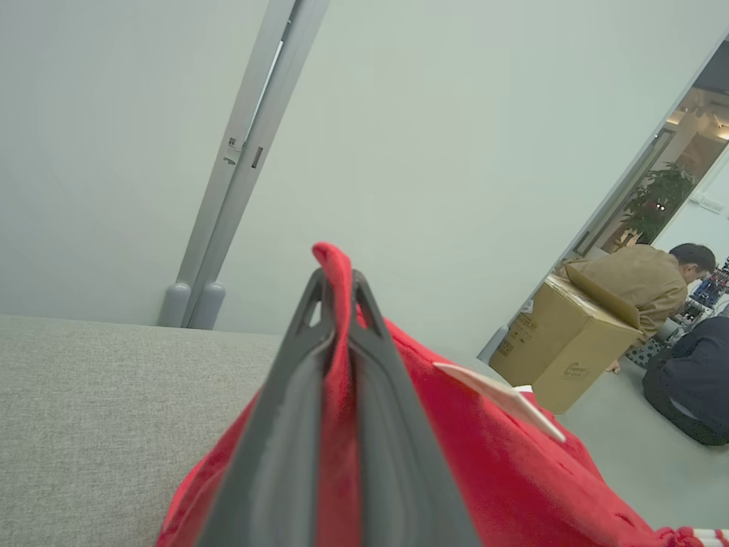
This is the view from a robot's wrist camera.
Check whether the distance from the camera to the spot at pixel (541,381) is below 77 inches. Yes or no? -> Yes
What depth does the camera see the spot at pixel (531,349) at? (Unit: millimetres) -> 1267
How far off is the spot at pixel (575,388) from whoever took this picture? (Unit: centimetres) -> 132.4
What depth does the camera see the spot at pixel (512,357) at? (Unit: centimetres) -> 130.8
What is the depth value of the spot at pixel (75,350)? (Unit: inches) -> 9.6
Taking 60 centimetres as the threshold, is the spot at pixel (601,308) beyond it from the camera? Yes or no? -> Yes
